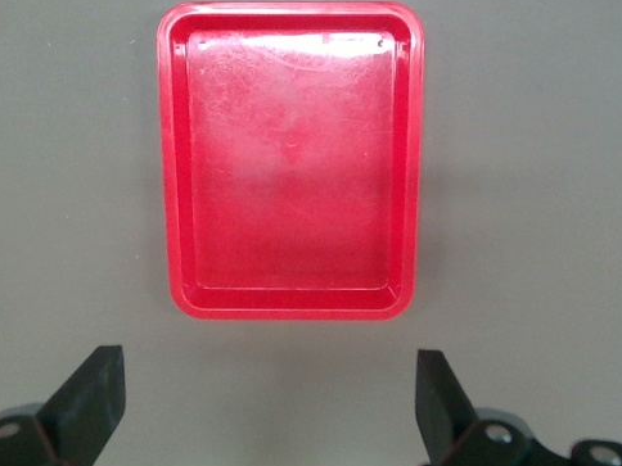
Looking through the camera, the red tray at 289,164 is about fifty-four centimetres away.
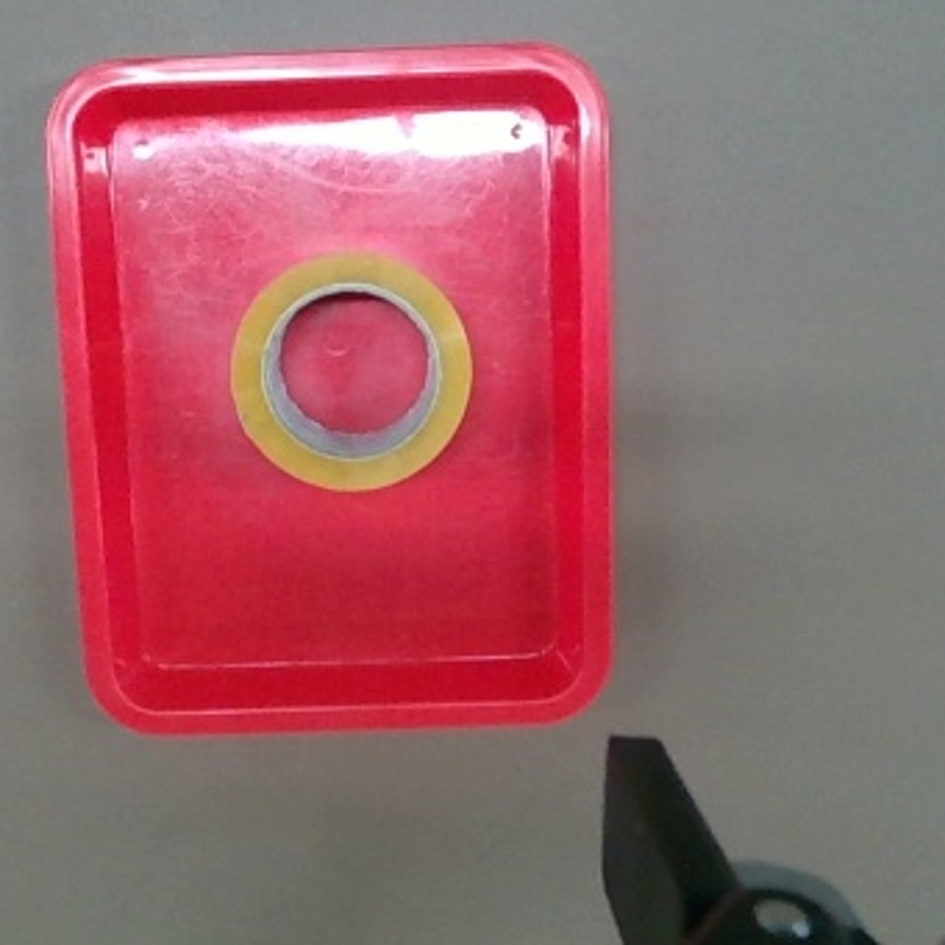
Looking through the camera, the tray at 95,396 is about fifty-three centimetres away.
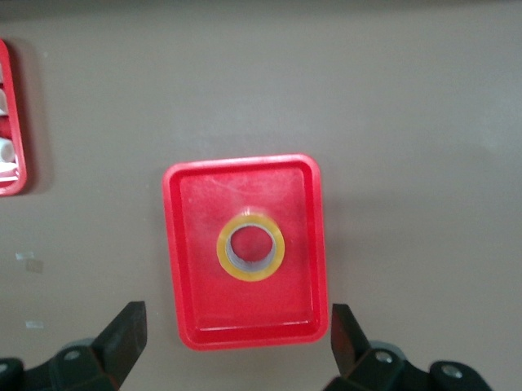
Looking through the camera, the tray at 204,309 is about fifty-eight centimetres away.
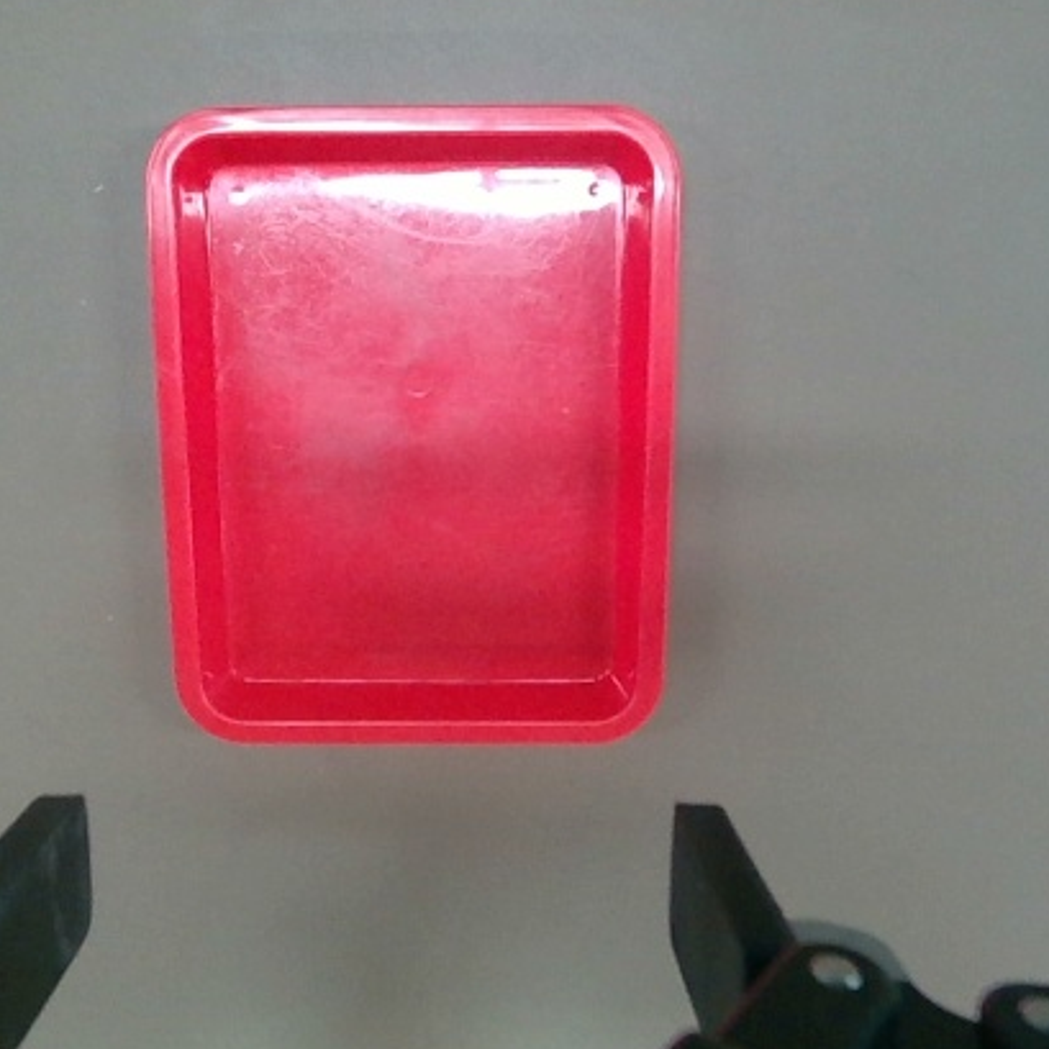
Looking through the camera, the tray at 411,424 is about fifty-four centimetres away.
